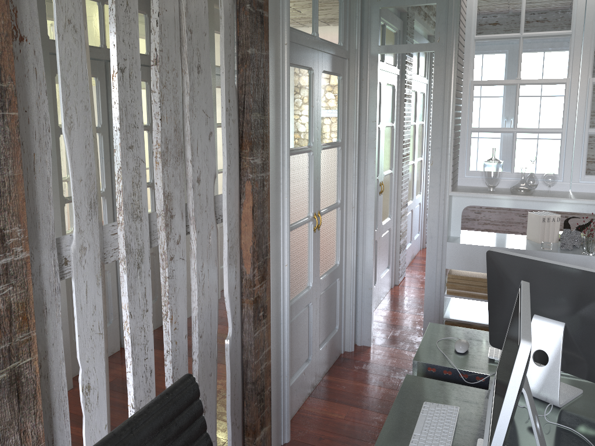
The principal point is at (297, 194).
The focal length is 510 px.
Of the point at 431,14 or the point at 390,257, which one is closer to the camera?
the point at 431,14

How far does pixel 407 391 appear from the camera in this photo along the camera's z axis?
1.85 meters

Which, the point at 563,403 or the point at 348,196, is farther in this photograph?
the point at 348,196

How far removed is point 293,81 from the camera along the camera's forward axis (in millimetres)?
2699

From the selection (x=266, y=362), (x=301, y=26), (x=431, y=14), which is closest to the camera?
(x=266, y=362)

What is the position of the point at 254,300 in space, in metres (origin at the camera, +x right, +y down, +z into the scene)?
(-0.19, 0.48, 2.32)

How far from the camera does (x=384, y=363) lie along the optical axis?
359 cm

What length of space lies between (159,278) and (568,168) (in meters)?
3.14

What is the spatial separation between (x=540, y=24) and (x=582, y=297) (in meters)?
2.36

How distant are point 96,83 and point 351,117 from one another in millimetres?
1727

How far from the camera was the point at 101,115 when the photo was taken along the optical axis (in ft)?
11.4

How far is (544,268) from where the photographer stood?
1.80 m

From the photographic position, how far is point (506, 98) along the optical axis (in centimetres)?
357

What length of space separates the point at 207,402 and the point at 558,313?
1.37m

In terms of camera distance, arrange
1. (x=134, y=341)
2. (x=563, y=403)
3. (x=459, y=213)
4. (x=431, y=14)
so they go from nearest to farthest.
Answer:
(x=134, y=341) < (x=563, y=403) < (x=431, y=14) < (x=459, y=213)

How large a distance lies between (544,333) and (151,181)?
3026 millimetres

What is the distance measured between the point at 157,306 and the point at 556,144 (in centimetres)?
321

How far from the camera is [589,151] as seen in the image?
3417 millimetres

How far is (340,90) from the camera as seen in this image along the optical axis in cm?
339

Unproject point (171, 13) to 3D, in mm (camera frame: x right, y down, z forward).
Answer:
(-421, -607, 1722)

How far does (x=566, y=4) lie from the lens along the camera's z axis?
3.35 meters

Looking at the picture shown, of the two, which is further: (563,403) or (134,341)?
(563,403)

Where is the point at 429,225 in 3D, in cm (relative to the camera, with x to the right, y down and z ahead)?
(91, 22, 355)
